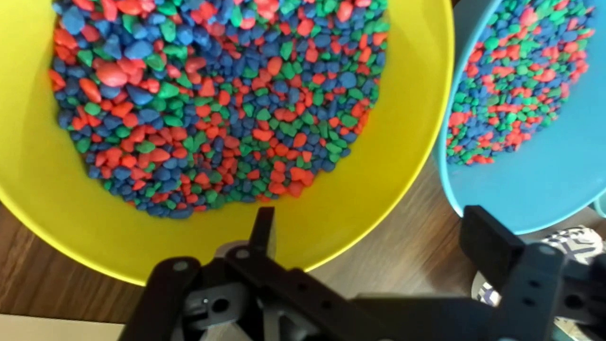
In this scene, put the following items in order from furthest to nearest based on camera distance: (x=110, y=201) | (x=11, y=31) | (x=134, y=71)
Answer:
(x=110, y=201) → (x=134, y=71) → (x=11, y=31)

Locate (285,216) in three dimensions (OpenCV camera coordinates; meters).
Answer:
(-0.011, 0.025, 0.194)

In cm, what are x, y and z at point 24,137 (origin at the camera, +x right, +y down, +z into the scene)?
(-9.8, -1.2, 12.2)

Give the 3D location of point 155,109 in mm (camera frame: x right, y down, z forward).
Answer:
(-65, -27, 150)

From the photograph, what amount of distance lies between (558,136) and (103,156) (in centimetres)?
29.4

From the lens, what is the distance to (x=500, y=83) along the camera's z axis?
236 millimetres

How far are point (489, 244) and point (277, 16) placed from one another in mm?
131

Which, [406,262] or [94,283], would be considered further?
[406,262]

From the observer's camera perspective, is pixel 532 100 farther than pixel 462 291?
No

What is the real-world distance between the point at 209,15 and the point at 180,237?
10.5 cm

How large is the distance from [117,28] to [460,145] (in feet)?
0.684

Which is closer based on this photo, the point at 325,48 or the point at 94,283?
the point at 325,48

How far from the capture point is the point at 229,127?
18.5cm

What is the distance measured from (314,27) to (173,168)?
0.094 meters

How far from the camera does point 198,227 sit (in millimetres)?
184

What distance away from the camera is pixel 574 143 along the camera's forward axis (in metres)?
0.250

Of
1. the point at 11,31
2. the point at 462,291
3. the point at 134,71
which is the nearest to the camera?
the point at 11,31

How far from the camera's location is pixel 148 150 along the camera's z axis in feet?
0.509

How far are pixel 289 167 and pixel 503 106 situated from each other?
0.160m

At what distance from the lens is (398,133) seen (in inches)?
6.84

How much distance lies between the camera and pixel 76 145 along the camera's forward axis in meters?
0.144

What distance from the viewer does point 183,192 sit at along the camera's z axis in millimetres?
177

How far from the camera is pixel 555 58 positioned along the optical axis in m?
0.236
